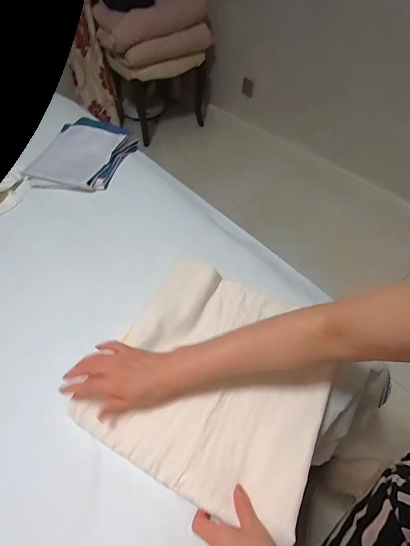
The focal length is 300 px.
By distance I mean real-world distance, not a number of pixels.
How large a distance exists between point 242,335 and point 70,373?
10.42 inches

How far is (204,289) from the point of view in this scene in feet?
1.90

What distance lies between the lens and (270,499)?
0.40 meters

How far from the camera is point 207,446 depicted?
43.5 cm

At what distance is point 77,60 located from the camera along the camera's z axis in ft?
5.76

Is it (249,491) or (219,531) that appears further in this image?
(249,491)

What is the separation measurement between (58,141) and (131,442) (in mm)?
865

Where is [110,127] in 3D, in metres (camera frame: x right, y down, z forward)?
(-0.283, -0.435, 0.903)

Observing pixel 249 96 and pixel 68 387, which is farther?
pixel 249 96

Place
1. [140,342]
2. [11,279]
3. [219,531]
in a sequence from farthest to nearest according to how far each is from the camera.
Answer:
1. [11,279]
2. [140,342]
3. [219,531]

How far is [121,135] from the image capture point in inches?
34.96

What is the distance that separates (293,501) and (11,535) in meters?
0.39

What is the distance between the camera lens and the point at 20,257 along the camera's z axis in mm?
755

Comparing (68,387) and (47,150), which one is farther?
(47,150)

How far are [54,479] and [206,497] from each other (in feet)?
0.78

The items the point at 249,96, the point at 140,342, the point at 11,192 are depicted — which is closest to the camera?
the point at 140,342

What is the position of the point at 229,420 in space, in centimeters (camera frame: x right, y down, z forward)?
(3.6, 22.1, 45.3)

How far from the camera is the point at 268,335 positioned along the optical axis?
401 mm

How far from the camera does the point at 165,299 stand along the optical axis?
0.56 meters

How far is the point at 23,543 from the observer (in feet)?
1.34

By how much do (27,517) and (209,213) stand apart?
663mm

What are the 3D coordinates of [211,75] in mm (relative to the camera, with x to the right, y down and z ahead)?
(45, -1335, 2040)

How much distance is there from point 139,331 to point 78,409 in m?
0.15
